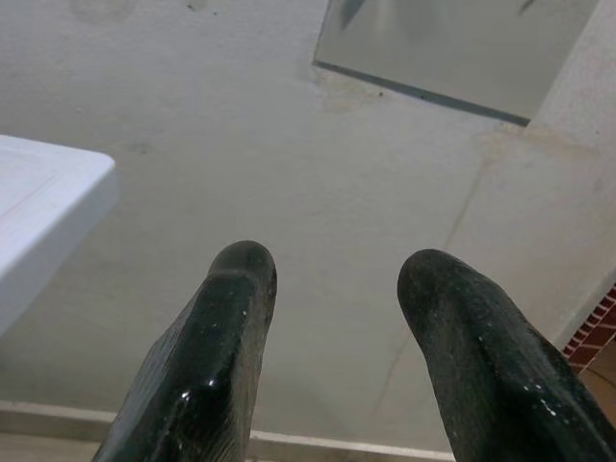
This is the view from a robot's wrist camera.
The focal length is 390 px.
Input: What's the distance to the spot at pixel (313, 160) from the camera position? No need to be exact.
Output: 20in
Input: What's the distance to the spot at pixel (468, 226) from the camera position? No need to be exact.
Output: 22in
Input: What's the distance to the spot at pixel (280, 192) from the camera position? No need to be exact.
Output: 21in
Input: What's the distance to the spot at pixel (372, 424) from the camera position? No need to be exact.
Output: 33in
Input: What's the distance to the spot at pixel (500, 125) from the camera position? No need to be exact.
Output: 19in
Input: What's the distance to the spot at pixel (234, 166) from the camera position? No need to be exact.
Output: 20in
